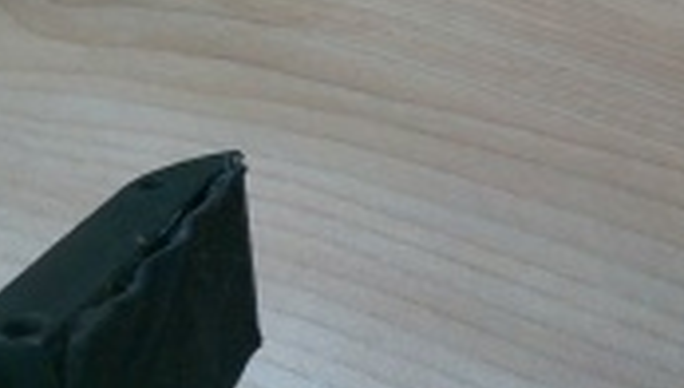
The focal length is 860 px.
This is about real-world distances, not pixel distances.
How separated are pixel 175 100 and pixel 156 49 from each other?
19 millimetres

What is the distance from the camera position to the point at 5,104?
0.218 meters

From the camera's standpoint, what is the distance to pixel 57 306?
0.071m

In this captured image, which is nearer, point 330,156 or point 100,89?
point 330,156

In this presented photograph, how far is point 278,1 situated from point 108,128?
5.1cm

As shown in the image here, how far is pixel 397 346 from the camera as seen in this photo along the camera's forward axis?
0.538 ft

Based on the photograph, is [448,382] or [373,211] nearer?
[448,382]

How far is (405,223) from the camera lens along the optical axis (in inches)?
7.04

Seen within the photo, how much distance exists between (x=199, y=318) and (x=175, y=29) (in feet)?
0.488

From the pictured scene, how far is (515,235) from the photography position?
0.172 meters

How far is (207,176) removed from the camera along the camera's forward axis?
9.2 cm

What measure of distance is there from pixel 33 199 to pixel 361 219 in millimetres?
71

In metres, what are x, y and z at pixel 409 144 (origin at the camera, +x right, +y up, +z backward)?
(0.015, 0.011, -0.190)

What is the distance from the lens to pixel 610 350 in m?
0.155

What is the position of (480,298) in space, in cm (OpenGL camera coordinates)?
(2.7, -2.0, -16.6)

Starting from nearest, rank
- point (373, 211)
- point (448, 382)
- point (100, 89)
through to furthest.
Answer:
point (448, 382), point (373, 211), point (100, 89)

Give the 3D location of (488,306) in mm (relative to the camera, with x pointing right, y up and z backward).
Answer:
(28, -22, -164)

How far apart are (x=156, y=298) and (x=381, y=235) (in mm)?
103

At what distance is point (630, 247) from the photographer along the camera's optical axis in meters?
0.165

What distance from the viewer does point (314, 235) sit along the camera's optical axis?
18.2cm

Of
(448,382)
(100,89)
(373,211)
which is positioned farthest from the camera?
(100,89)

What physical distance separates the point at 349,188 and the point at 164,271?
0.109m
